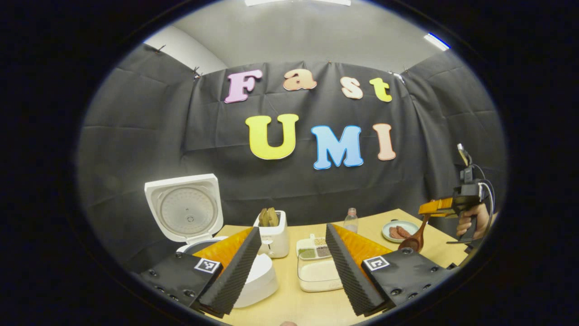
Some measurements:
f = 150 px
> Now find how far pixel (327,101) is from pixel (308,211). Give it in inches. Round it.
35in.
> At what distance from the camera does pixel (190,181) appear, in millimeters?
349mm.
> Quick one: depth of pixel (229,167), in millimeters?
915mm.
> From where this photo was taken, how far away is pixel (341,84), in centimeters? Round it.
90cm.
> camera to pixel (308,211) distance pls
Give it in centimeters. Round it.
94cm.
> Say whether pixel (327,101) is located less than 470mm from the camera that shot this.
No.
